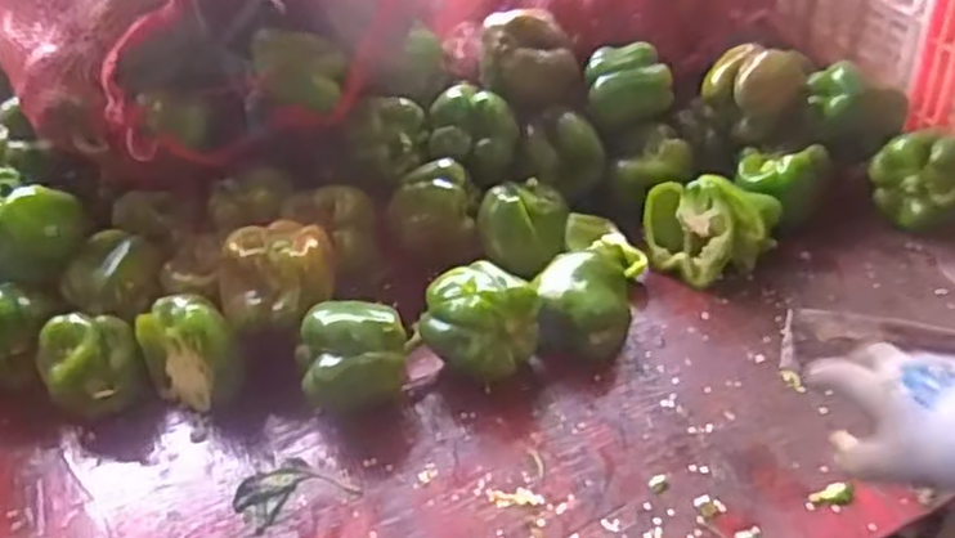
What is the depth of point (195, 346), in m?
0.674
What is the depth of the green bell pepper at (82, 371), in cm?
69.9
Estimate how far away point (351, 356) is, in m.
0.630
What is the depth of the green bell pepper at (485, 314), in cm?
68.6
